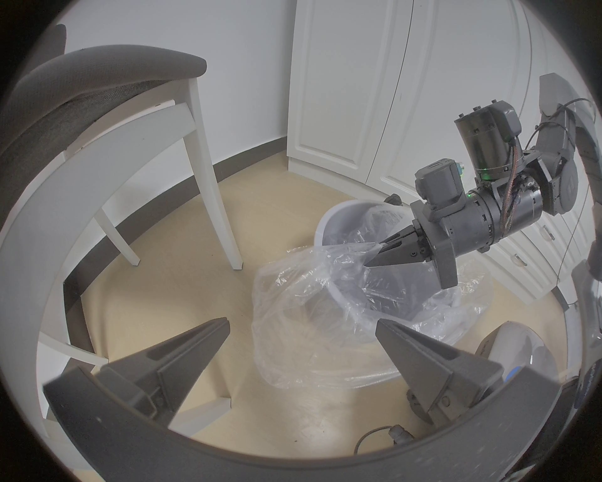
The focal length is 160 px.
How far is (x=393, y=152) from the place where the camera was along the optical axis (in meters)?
0.482

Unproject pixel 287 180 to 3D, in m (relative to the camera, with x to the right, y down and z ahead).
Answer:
(-0.064, -0.292, 0.752)

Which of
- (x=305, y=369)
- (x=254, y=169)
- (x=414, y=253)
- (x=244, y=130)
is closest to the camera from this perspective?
(x=414, y=253)

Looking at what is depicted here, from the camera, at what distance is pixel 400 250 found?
6.14 inches

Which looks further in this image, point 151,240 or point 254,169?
point 254,169

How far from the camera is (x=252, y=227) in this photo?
0.539m

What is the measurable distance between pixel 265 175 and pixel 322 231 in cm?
67.2

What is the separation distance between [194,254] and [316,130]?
647 mm

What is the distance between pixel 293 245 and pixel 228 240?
0.211m

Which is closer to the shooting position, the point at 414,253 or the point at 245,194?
the point at 414,253

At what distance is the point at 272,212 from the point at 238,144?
427 millimetres

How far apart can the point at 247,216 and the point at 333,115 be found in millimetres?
499

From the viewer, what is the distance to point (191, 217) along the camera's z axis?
545 mm

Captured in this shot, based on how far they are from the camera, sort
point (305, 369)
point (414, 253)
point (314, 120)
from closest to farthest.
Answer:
point (414, 253) < point (305, 369) < point (314, 120)

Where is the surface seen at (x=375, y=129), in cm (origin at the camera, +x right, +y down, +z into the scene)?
(26.2, -39.3, 46.4)

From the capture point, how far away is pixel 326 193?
0.709 m

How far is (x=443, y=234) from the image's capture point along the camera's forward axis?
0.367 ft

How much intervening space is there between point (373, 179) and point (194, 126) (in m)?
0.619

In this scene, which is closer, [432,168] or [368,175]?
[432,168]

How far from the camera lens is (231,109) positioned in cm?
54.5

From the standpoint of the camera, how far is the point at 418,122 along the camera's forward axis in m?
0.370

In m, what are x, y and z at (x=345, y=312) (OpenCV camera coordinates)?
(0.046, 0.071, 0.154)

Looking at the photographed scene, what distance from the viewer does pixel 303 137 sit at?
639 millimetres
